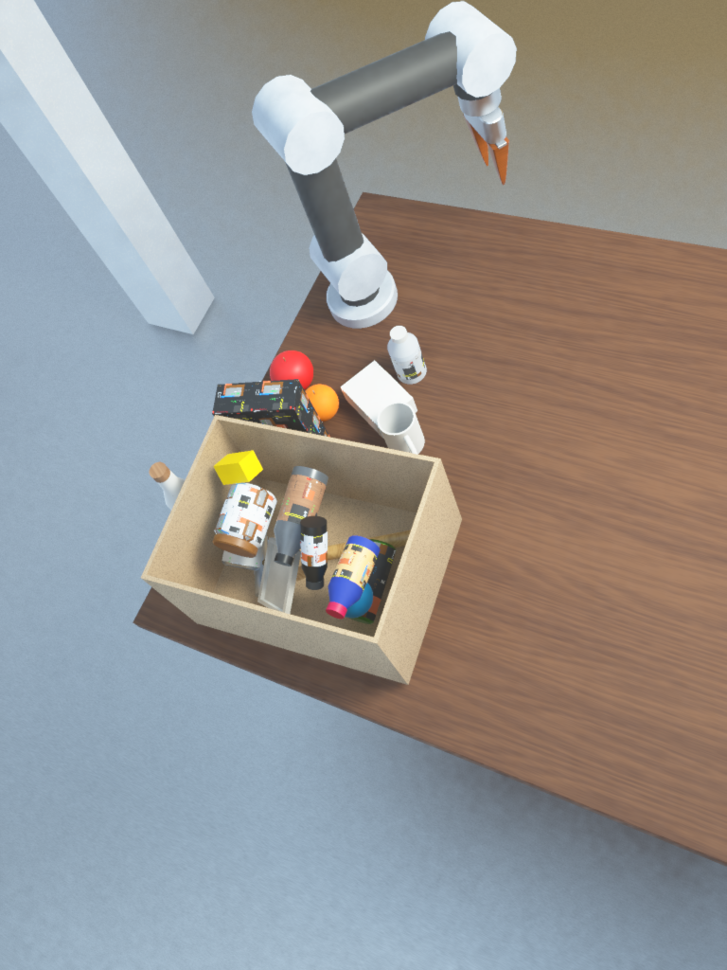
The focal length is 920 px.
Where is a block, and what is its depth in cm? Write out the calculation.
Pixel: (238, 467)
Edge pixels: (219, 478), (257, 457)
Apparent size = sqrt((257 - 219)^2 + (478 - 457)^2) = 43 px
Actual size: about 7.3 cm
Distance from the camera = focal length * actual size / apparent size = 920 * 7.3 / 43 = 156.2 cm
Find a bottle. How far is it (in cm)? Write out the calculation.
Pixel: (297, 509)
Edge pixels: (282, 563), (312, 468)
Apparent size = sqrt((312 - 282)^2 + (563 - 468)^2) = 100 px
Actual size: about 16.1 cm
Distance from the camera = focal length * actual size / apparent size = 920 * 16.1 / 100 = 148.1 cm
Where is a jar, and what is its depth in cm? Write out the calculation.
Pixel: (244, 519)
Edge pixels: (232, 552), (256, 486)
Apparent size = sqrt((256 - 232)^2 + (552 - 486)^2) = 70 px
Actual size: about 11.3 cm
Distance from the camera = focal length * actual size / apparent size = 920 * 11.3 / 70 = 148.5 cm
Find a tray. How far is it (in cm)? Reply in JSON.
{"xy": [277, 581], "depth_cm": 154.8}
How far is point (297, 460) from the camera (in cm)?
157.5
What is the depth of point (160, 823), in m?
2.33
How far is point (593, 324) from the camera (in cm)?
169.6
